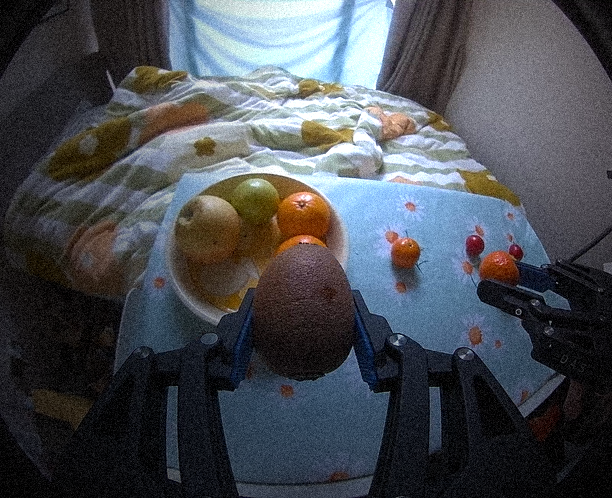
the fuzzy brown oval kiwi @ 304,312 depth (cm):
9.0
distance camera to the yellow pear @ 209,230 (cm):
20.9
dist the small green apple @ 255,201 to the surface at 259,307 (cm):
17.1
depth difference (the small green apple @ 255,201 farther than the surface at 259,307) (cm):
15.3
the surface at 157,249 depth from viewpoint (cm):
25.5
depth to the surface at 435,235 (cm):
31.4
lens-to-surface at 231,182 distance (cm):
29.0
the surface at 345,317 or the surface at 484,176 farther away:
surface at 484,176
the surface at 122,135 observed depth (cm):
54.6
